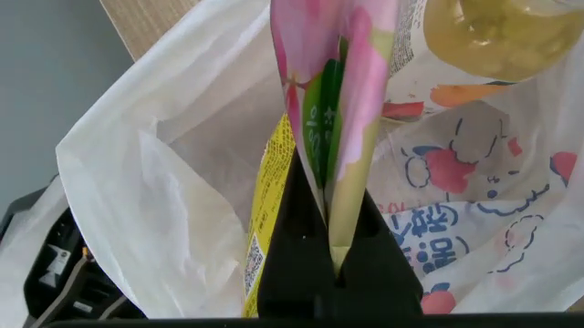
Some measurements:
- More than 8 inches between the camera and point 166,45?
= nope
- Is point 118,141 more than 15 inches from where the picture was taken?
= nope
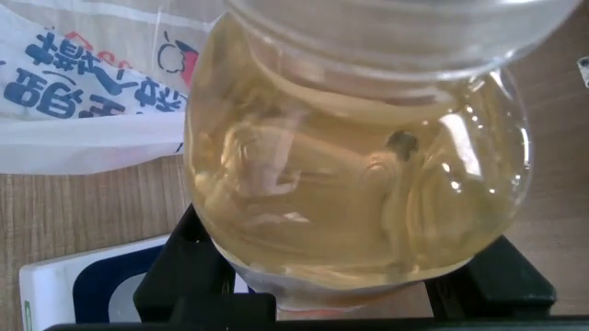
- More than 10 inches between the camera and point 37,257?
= nope
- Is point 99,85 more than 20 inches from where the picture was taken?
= nope
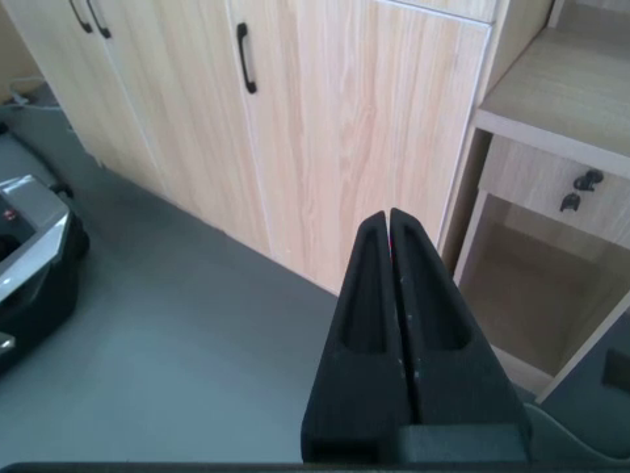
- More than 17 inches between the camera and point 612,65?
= yep
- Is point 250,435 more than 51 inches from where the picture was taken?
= nope
